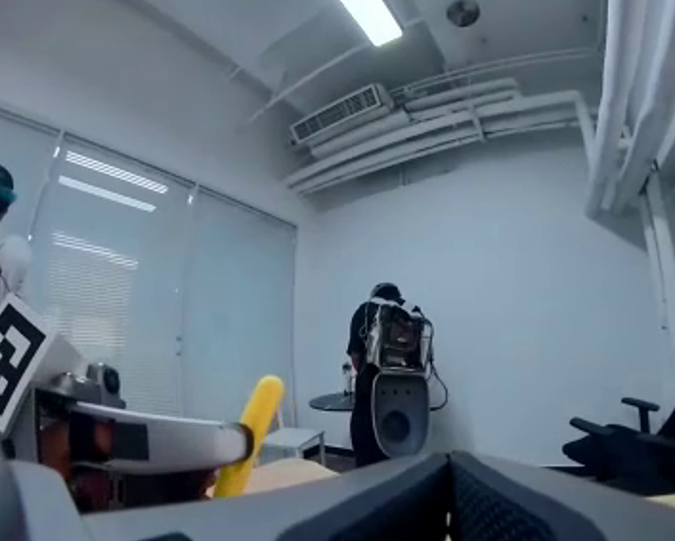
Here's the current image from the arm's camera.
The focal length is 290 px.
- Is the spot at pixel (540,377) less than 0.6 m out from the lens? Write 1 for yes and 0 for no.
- 0
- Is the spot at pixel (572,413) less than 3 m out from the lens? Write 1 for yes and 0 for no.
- 1
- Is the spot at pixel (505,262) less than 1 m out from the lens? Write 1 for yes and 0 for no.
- 0
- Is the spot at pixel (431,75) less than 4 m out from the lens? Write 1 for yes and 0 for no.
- 1
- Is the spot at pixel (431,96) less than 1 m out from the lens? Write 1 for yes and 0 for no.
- 0
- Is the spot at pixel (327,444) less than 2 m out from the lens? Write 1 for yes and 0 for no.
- 0
